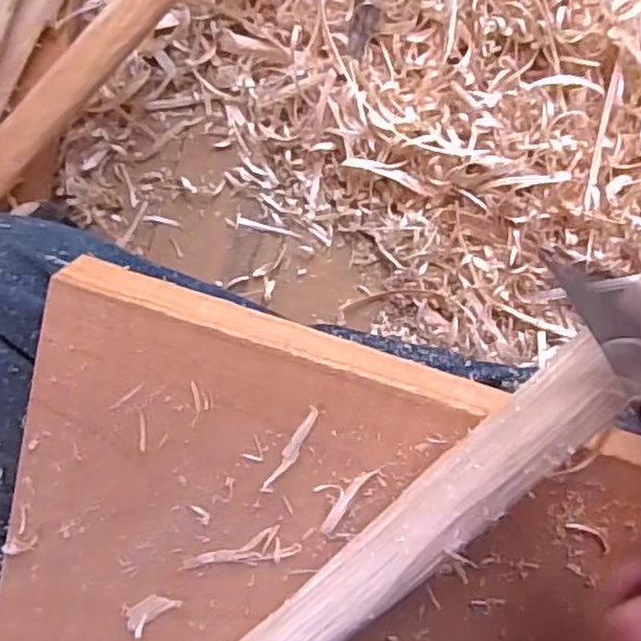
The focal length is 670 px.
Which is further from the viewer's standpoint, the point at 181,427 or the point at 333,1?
the point at 333,1

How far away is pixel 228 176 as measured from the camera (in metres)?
0.51

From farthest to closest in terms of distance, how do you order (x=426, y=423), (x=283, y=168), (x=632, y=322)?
(x=283, y=168), (x=426, y=423), (x=632, y=322)

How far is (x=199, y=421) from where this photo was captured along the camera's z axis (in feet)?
0.85

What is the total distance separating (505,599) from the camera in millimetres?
281

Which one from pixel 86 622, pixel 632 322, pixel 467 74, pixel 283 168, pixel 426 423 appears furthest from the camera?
pixel 283 168

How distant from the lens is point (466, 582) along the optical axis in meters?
0.28

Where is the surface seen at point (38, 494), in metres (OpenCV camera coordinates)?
(-0.112, 0.070, 0.276)

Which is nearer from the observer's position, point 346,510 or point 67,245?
point 346,510

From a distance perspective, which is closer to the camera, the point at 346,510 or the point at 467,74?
the point at 346,510

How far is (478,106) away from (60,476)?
0.35 m

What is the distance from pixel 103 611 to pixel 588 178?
402mm

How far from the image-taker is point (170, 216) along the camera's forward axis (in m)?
0.52

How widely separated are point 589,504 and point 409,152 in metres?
0.29

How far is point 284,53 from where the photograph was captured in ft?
1.62

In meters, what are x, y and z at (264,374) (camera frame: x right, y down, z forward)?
(-0.020, 0.020, 0.253)

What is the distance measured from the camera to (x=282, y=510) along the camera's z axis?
27.2 centimetres

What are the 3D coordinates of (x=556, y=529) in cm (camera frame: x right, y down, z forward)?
(9.8, 8.7, 26.7)

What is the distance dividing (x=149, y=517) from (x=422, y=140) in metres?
0.31

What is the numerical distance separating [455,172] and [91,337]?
0.996 ft

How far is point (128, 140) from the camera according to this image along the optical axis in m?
0.51

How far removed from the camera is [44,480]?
273mm

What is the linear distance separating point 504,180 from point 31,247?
310mm
